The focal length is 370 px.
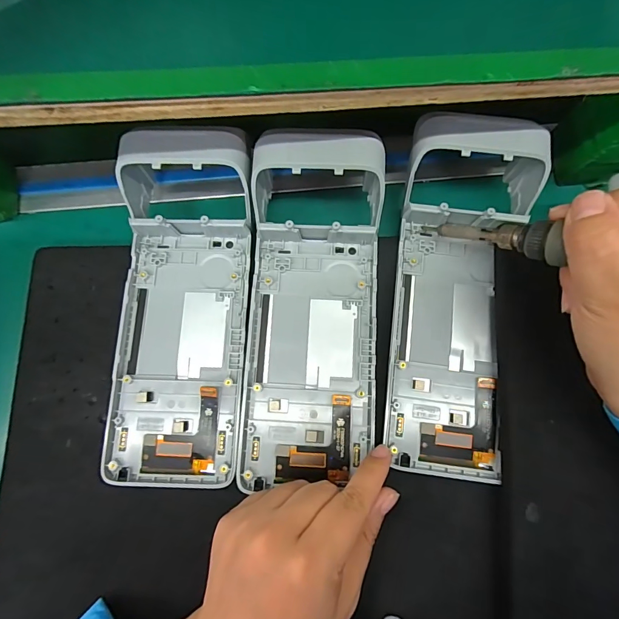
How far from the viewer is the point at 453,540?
0.702ft

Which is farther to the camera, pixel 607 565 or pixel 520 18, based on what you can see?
pixel 520 18

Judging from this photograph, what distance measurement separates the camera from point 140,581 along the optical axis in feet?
0.676

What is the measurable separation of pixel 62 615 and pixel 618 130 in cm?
42.1

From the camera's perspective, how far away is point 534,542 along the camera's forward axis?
0.651ft

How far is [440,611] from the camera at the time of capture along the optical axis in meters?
0.203

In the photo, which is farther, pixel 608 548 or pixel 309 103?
pixel 608 548

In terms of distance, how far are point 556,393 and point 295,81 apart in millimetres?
219

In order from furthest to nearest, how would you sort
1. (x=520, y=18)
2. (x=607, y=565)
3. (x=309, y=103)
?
(x=520, y=18)
(x=607, y=565)
(x=309, y=103)

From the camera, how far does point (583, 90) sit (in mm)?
182

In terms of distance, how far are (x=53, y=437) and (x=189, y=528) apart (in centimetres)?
10.1

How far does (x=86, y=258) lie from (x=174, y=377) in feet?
0.338

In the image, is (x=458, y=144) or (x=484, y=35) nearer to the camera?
(x=458, y=144)

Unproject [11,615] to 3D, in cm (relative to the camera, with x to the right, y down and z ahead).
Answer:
(-16.6, 17.1, 20.6)

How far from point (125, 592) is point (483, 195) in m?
0.338

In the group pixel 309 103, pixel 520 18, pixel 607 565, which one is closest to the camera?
pixel 309 103

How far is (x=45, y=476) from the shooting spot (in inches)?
8.69

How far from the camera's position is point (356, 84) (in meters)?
0.171

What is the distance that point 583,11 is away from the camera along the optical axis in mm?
222

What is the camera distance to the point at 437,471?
218mm

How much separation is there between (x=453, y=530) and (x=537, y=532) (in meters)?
0.043

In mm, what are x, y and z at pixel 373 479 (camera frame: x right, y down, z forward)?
(33, 87, 190)

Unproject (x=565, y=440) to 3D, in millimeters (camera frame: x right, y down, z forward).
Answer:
(146, 75, 209)
